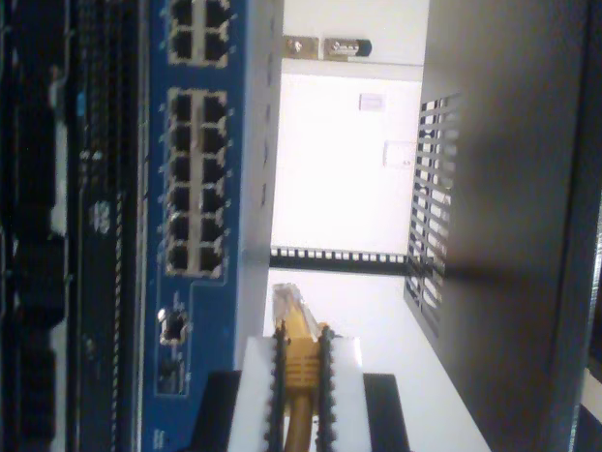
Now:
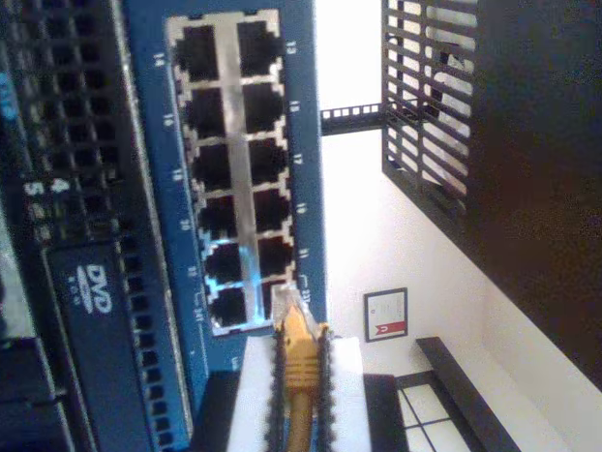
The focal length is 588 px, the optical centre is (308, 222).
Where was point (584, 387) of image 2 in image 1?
out of view
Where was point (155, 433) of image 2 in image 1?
[115, 323]
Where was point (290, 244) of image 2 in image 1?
[219, 224]
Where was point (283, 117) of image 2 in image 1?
[223, 147]
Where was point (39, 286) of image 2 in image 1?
[73, 209]
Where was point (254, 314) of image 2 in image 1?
[191, 265]
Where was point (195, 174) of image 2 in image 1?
[171, 170]
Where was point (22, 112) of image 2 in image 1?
[87, 115]
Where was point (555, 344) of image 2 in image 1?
[478, 421]
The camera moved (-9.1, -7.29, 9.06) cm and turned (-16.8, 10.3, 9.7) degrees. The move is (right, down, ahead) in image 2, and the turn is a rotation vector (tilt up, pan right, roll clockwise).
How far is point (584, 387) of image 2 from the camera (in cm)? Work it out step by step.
In image 1: out of view, so can't triangulate
Estimated depth ≈ 295.8 cm
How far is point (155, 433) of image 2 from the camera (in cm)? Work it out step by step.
In image 1: (115, 323)
Lens distortion: small
With the camera's turn undone = (115, 323) rotated by (16.8, -10.3, -9.7) degrees = (0, 193)
Disparity in y = 193 - 433 = -240 px
Pixels from centre = 193 - 222 = -29 px
Depth = (focal length * move down - pixels from centre * move ahead) / disparity = (588 * (-7.29) - (-29) * 9.06) / (-240) = (-4286.52 - (-262.74)) / (-240) = -4023.78 / (-240) = 16.8 cm
